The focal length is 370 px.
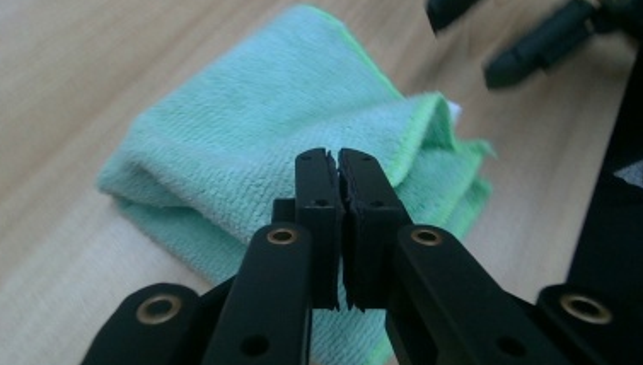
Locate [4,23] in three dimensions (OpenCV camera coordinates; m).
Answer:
(-0.146, -0.073, 0.165)

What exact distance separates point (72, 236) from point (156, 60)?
90 mm

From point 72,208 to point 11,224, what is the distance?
0.85 inches

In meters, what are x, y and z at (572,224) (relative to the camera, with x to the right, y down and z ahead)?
(0.138, 0.023, 0.206)

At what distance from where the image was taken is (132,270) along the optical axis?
0.144 m

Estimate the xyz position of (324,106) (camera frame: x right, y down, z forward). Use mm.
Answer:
(1, -36, 177)

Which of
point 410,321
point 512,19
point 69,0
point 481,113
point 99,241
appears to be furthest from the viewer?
point 512,19

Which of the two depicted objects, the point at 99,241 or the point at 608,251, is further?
the point at 608,251

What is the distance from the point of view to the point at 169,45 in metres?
0.182

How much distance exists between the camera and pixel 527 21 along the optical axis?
0.255m

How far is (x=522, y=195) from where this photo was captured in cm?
20.5

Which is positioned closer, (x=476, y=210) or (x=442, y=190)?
(x=442, y=190)

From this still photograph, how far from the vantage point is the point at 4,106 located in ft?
0.501

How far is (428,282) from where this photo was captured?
0.208ft

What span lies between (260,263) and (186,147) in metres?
0.076

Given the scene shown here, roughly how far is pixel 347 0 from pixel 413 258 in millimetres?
194

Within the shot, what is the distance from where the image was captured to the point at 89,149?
15.5 centimetres

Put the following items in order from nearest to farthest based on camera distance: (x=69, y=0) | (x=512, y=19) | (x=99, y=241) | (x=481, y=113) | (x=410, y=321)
(x=410, y=321), (x=99, y=241), (x=69, y=0), (x=481, y=113), (x=512, y=19)

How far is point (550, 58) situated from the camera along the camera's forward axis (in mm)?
197

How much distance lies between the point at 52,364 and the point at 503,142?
0.235m

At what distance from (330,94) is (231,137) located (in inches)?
2.12

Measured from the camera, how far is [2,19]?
16.5cm
